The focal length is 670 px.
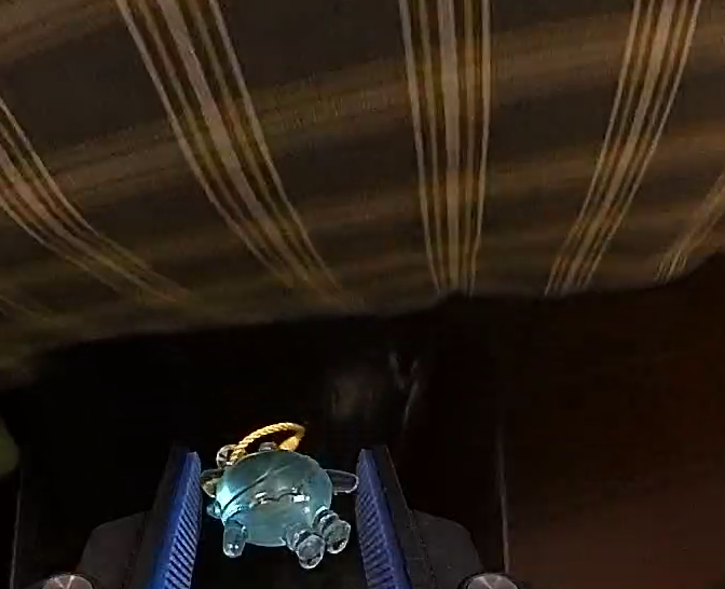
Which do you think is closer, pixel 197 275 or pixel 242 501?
pixel 242 501

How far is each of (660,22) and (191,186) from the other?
90 mm

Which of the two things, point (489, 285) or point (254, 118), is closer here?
point (254, 118)

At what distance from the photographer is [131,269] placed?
145mm

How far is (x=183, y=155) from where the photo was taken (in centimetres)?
11.1

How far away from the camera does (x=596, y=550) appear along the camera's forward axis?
0.289 metres

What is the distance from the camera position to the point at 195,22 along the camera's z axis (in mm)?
88

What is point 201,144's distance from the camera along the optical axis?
0.110 metres

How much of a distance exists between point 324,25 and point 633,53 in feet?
0.180

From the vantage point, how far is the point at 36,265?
13.8cm

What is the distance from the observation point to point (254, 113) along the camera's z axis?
0.106 meters

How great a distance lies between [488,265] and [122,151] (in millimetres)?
105

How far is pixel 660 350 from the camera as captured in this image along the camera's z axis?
0.312 metres

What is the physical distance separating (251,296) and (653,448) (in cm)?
23.1

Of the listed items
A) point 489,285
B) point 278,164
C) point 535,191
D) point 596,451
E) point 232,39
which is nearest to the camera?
point 232,39

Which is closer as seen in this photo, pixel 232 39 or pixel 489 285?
pixel 232 39

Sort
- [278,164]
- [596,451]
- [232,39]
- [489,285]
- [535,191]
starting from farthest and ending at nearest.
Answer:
[596,451] > [489,285] > [535,191] > [278,164] > [232,39]

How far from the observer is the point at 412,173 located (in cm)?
12.7

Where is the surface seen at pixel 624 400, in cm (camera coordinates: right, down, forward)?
(13.1, 5.1, 31.0)

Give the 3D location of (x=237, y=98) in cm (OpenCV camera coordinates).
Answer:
(-1.9, -3.2, 10.2)

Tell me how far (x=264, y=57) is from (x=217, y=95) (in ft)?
0.034

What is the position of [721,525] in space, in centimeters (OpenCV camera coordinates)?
(18.8, 11.5, 29.1)
